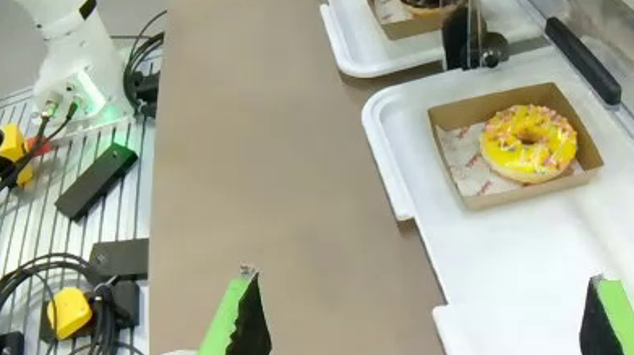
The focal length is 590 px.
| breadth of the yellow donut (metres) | 0.094 |
